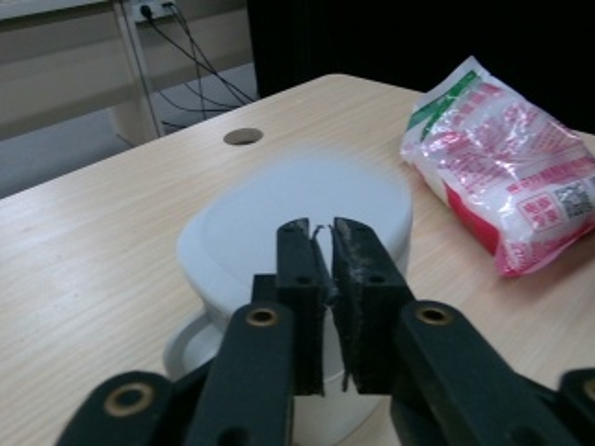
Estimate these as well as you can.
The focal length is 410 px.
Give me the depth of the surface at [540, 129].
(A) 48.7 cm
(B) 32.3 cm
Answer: B
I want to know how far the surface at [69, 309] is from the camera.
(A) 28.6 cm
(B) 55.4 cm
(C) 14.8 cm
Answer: A
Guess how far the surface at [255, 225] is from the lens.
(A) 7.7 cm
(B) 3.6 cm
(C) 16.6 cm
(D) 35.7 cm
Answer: C
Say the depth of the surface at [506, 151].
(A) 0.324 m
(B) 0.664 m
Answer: A
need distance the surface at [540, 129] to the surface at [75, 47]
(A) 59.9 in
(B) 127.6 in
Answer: A
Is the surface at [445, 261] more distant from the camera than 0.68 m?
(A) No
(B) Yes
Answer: A
